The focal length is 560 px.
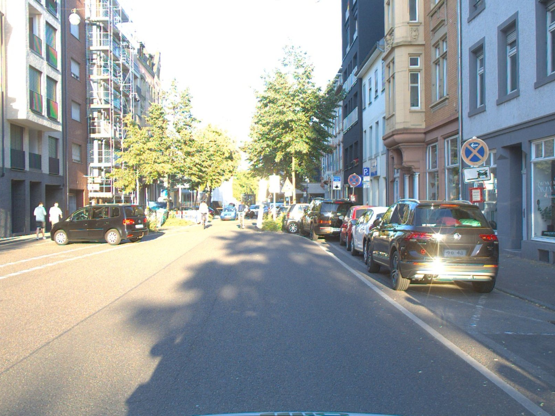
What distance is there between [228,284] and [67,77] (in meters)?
30.3

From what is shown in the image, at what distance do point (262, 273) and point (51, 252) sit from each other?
1142 centimetres

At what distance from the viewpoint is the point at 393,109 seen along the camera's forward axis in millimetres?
25728

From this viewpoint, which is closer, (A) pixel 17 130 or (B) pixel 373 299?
(B) pixel 373 299

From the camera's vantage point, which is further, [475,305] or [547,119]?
[547,119]

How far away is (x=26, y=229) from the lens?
3053 centimetres

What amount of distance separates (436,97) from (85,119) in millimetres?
27091

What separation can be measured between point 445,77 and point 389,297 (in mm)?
14859

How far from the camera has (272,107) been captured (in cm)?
3545

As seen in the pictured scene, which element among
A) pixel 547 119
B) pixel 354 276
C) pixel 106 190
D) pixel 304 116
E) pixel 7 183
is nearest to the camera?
pixel 354 276

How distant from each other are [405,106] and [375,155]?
36.6ft

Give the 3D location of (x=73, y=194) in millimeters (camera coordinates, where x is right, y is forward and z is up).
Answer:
(-14559, 39911, 906)

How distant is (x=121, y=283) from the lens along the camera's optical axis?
1141cm

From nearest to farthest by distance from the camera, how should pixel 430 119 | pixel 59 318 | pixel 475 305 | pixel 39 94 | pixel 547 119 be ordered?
pixel 59 318 < pixel 475 305 < pixel 547 119 < pixel 430 119 < pixel 39 94

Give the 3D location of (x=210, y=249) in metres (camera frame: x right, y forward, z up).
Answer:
(-2.41, 20.01, -1.40)

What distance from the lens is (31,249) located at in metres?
23.0

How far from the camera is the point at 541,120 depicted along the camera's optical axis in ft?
46.6

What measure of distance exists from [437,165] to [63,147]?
24.2m

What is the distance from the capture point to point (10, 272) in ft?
48.2

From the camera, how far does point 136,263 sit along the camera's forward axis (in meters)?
15.7

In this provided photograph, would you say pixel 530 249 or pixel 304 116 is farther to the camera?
pixel 304 116

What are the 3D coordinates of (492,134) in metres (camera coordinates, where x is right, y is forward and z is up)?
(6.64, 17.30, 2.17)

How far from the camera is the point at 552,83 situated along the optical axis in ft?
45.2
